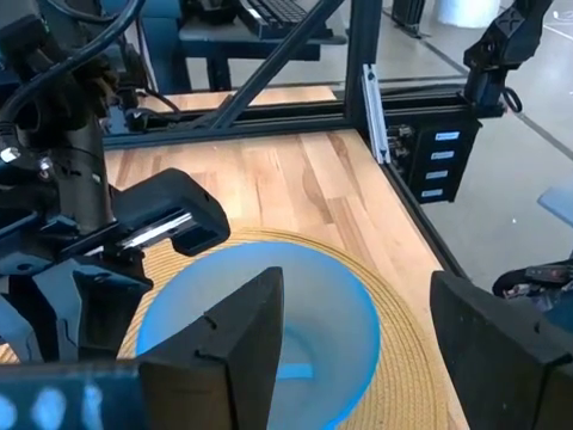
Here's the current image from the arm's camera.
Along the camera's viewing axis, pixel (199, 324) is 7 cm out.
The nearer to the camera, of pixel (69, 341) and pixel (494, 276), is pixel (69, 341).
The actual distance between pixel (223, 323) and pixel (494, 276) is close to 156 cm.
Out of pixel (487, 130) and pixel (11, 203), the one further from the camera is pixel (487, 130).
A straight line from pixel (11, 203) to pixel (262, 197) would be 34 cm long.
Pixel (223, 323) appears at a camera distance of 7 cm.
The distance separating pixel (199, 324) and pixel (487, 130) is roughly 254 cm.
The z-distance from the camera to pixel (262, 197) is 50 cm.
